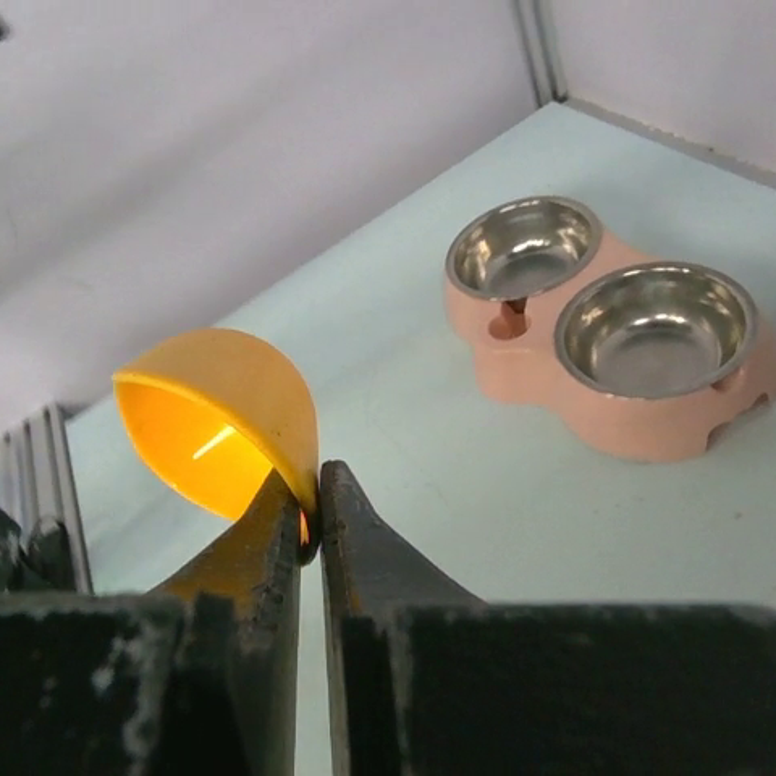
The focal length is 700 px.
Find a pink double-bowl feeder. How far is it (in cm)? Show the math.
Pixel: (623, 338)
Endpoints: (446, 256), (752, 407)
Size in the image = sqrt((752 - 446)^2 + (407 - 256)^2) = 341 px
Physical size ≈ 27.7 cm
Depth = focal length * physical size / size in the image = 700 * 27.7 / 341 = 56.9 cm
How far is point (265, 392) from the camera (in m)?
0.139
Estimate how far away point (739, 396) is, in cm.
46.0
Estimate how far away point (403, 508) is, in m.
0.554
